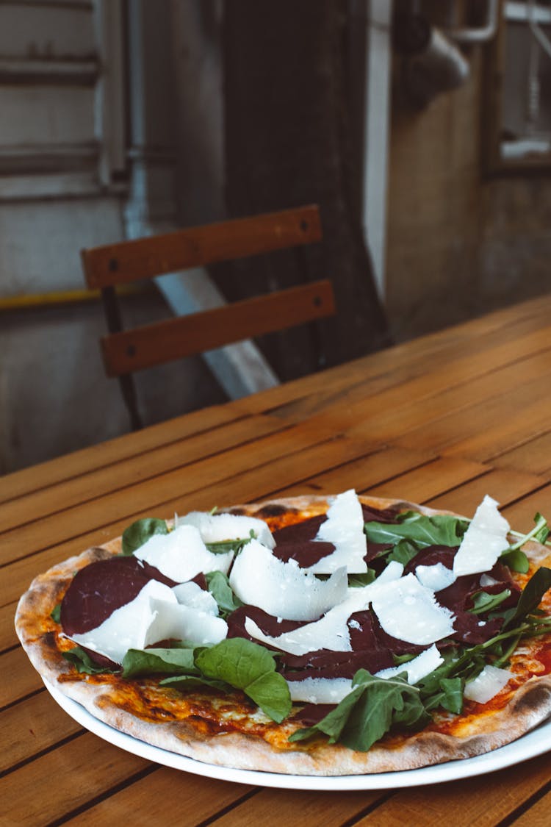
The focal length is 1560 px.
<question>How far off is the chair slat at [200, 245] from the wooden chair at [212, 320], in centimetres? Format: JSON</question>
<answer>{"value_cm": 13.2}</answer>
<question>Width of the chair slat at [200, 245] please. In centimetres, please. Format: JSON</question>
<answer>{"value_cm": 5.8}</answer>
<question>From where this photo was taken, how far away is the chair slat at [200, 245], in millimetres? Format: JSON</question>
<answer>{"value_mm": 2421}</answer>
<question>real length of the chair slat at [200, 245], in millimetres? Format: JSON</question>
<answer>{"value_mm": 372}</answer>
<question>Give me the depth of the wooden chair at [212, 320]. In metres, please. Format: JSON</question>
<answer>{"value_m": 2.367}</answer>
